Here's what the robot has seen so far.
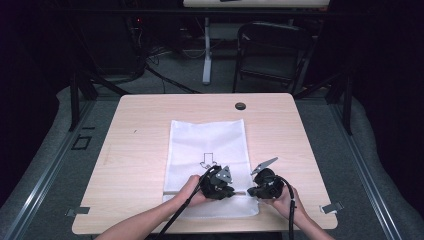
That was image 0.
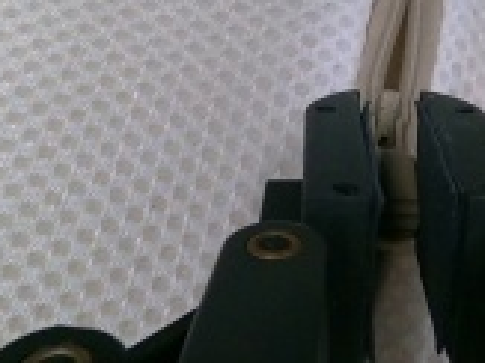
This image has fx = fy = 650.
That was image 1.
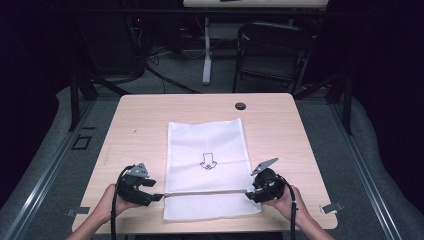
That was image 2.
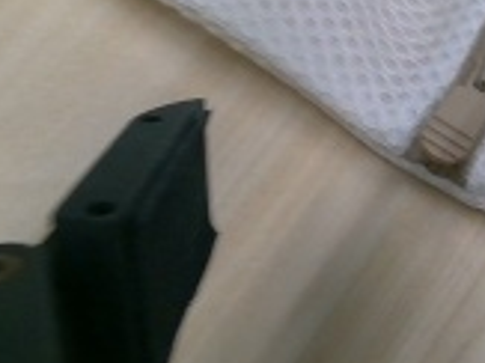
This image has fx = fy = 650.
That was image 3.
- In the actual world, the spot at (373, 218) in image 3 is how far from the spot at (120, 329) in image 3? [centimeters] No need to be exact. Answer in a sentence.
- The straight-line distance between the spot at (373, 218) in image 3 and the spot at (120, 329) in image 3 is 8 cm.
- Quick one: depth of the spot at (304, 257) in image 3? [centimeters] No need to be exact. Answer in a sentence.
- Looking through the camera, the spot at (304, 257) in image 3 is about 14 cm away.
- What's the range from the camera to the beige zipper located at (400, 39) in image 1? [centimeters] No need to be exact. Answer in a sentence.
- Along the camera's viewing axis, the beige zipper located at (400, 39) in image 1 is 12 cm out.
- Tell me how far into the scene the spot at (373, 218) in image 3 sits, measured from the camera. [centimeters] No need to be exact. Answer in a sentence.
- The z-distance from the camera to the spot at (373, 218) in image 3 is 14 cm.
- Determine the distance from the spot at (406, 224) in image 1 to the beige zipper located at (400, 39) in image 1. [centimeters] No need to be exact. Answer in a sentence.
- The distance of the spot at (406, 224) in image 1 from the beige zipper located at (400, 39) in image 1 is about 5 cm.
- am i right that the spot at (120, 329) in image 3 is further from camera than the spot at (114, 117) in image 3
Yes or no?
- no
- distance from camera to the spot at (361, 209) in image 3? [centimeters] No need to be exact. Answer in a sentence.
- The range from the camera to the spot at (361, 209) in image 3 is 14 cm.
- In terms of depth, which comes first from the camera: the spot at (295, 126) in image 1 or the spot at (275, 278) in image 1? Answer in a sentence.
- Comparing how far the spot at (295, 126) in image 1 and the spot at (275, 278) in image 1 are from the camera, the nearer is the spot at (275, 278) in image 1.
